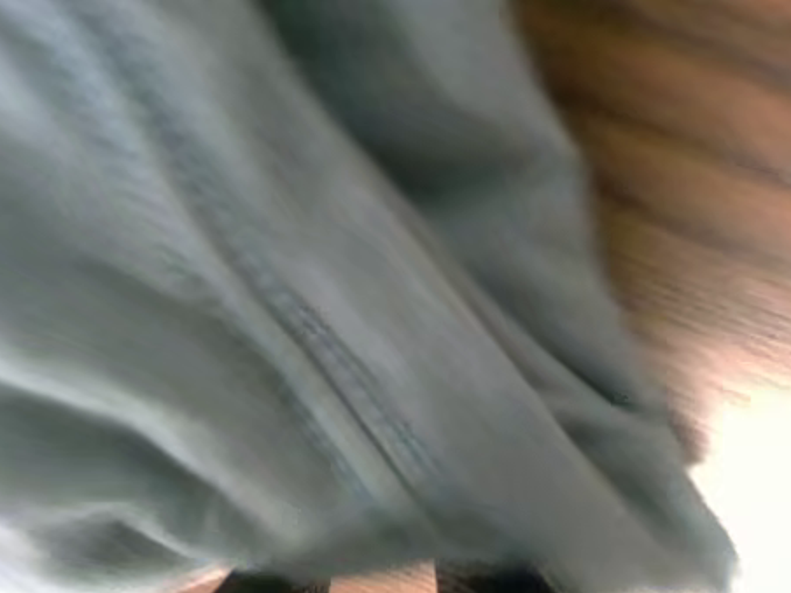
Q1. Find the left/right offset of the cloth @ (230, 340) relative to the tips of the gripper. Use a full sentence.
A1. The off-center distance of the cloth @ (230, 340) from the gripper centerline is 2.0 centimeters left.

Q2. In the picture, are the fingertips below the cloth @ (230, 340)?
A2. Yes.

